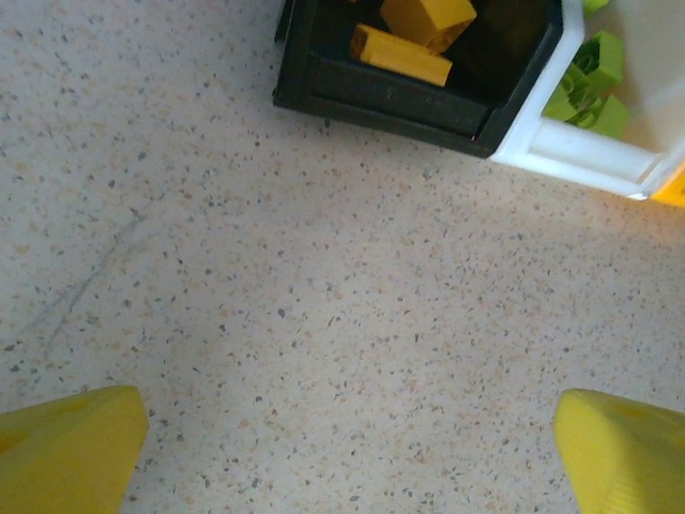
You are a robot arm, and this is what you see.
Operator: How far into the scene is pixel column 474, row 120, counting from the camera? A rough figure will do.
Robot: 8 in
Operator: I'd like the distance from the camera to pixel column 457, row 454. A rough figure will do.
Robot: 8 in
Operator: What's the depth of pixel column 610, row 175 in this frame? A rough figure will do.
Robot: 10 in
